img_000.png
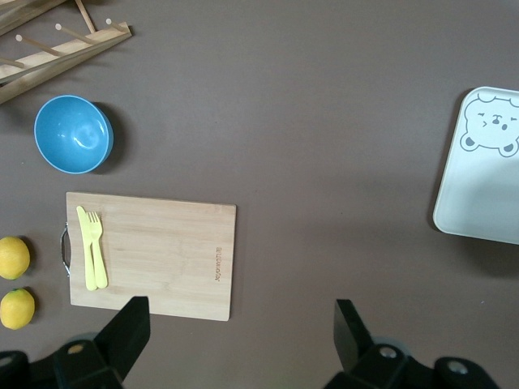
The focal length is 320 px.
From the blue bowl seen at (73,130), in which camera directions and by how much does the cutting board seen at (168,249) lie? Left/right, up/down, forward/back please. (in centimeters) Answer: Right: 16.4 cm; down: 22.4 cm; forward: 3.8 cm
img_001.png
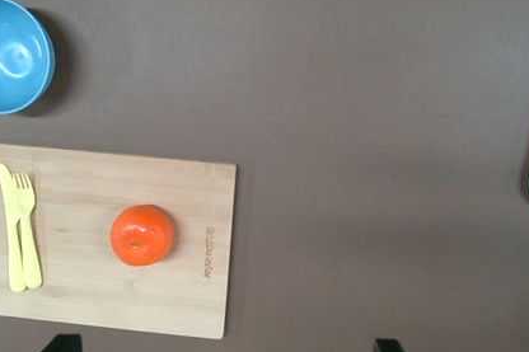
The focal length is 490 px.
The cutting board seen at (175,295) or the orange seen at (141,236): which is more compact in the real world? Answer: The orange
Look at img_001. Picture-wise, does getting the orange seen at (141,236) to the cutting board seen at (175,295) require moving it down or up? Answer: Down
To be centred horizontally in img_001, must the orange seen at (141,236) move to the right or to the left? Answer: Right
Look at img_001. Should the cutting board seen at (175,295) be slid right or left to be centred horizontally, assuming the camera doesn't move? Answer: Right
